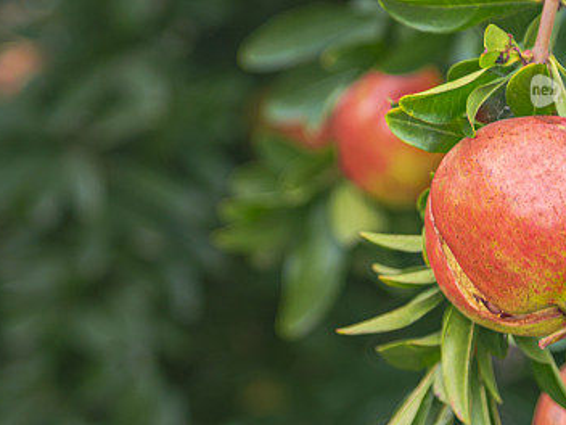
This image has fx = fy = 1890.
[request] what depth is the green leaf at (457, 8) at
[reply] 0.620 m.
